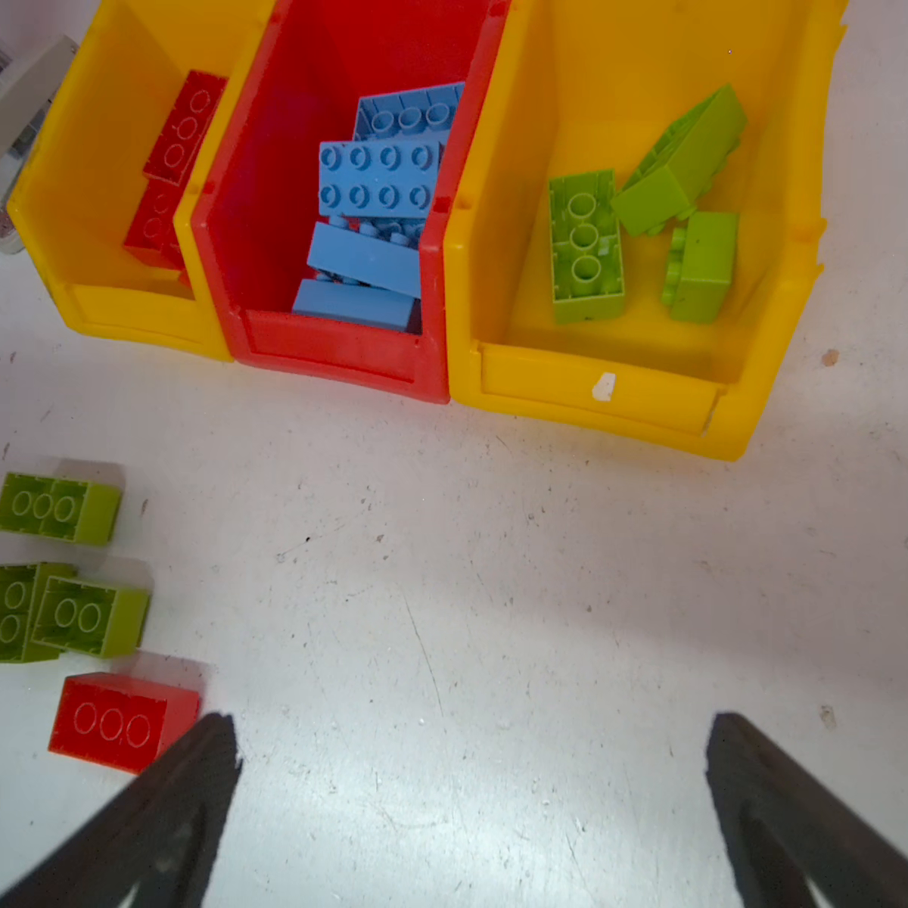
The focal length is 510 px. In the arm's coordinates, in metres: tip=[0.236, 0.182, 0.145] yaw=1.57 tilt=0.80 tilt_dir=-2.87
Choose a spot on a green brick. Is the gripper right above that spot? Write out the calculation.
Green brick: at (673, 175)
Spot straight below the gripper: (544, 669)
Offset right in the picture ≈ 0.066 m
Offset up in the picture ≈ 0.177 m
Picture right, in the arm's axes = (cos(yaw), sin(yaw)) = (cos(1.57), sin(1.57)) = (0.001, 1.000)
Picture up, in the arm's axes = (-sin(yaw), cos(yaw)) = (-1.000, 0.001)
Move = offset right × picture right + offset up × picture up = 0.066 × (0.001, 1.000) + 0.177 × (-1.000, 0.001) = (-0.177, 0.066) m
Goal = tip + move = (0.236, 0.182) + (-0.177, 0.066) = (0.059, 0.248) m
Length of the move = √((-0.177)² + 0.066²) = 0.189 m
Lined up (within 0.02 m)? 0.189 ≥ 0.02, so no
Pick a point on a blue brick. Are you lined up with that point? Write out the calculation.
Blue brick: at (360, 256)
Spot straight below the gripper: (544, 669)
Offset right in the picture ≈ -0.070 m
Offset up in the picture ≈ 0.169 m
Picture right, in the arm's axes = (cos(yaw), sin(yaw)) = (cos(1.57), sin(1.57)) = (0.001, 1.000)
Picture up, in the arm's axes = (-sin(yaw), cos(yaw)) = (-1.000, 0.001)
Move = offset right × picture right + offset up × picture up = -0.070 × (0.001, 1.000) + 0.169 × (-1.000, 0.001) = (-0.169, -0.070) m
Goal = tip + move = (0.236, 0.182) + (-0.169, -0.070) = (0.067, 0.112) m
Length of the move = √((-0.169)² + (-0.070)²) = 0.183 m
Lined up (within 0.02 m)? 0.183 ≥ 0.02, so no
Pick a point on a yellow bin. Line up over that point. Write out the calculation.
Yellow bin: at (602, 67)
Spot straight below the gripper: (544, 669)
Offset right in the picture ≈ 0.045 m
Offset up in the picture ≈ 0.256 m
Picture right, in the arm's axes = (cos(yaw), sin(yaw)) = (cos(1.57), sin(1.57)) = (0.001, 1.000)
Picture up, in the arm's axes = (-sin(yaw), cos(yaw)) = (-1.000, 0.001)
Move = offset right × picture right + offset up × picture up = 0.045 × (0.001, 1.000) + 0.256 × (-1.000, 0.001) = (-0.256, 0.045) m
Goal = tip + move = (0.236, 0.182) + (-0.256, 0.045) = (-0.020, 0.227) m
Length of the move = √((-0.256)² + 0.045²) = 0.260 m
Lined up to begin with (within 0.02 m)? 0.260 ≥ 0.02, so no
